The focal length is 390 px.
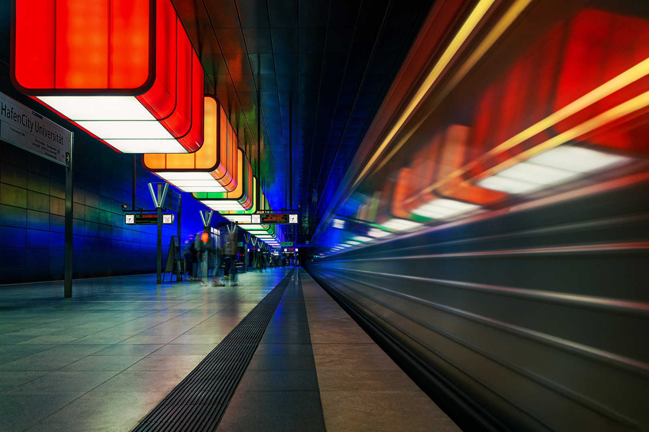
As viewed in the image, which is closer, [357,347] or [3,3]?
[357,347]

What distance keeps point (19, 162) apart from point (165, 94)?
1069 centimetres

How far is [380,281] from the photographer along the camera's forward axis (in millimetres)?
4426

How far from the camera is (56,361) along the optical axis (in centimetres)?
325

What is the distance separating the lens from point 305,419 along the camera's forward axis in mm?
2068

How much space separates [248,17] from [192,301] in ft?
19.0

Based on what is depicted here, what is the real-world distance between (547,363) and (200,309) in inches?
244

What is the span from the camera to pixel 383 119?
4035mm

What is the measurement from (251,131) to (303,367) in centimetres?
1213

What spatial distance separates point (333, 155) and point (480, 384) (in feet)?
51.2

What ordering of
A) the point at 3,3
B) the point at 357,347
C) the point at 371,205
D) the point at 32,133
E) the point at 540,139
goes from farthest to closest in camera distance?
the point at 3,3 → the point at 32,133 → the point at 371,205 → the point at 357,347 → the point at 540,139

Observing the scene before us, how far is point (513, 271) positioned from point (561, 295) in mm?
340

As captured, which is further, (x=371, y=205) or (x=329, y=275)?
(x=329, y=275)

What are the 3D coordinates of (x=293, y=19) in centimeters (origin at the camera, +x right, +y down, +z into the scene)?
(-61, -385, 767)

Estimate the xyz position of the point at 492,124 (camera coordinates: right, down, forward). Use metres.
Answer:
(0.83, -0.45, 1.94)

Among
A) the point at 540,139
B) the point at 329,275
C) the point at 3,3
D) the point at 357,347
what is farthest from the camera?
the point at 329,275

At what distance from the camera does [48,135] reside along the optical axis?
7945 millimetres

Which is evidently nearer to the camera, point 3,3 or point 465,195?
point 465,195

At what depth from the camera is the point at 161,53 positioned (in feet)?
19.9

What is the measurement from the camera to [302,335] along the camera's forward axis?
443cm

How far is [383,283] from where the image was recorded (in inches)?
166

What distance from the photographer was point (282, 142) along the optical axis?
1527cm

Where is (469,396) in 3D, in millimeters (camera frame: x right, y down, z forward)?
(766, 955, 2072)
